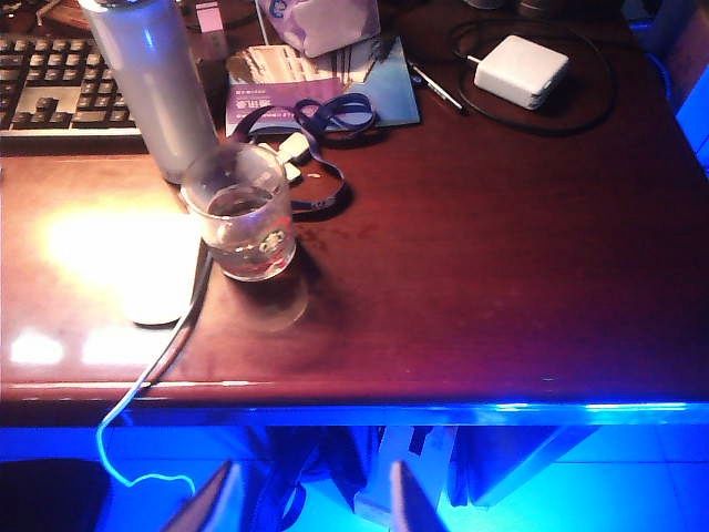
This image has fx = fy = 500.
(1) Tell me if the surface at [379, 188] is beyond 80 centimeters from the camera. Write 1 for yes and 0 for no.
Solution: 0
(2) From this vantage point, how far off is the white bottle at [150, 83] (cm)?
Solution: 40.5 centimeters from the camera.
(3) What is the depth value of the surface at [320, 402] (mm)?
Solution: Somewhere near 390 millimeters.
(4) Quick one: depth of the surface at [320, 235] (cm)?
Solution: 46.9 centimeters.
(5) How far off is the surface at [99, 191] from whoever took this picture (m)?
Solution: The surface at [99, 191] sits about 0.498 meters away.
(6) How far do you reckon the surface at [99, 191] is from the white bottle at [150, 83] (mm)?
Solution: 147 millimeters
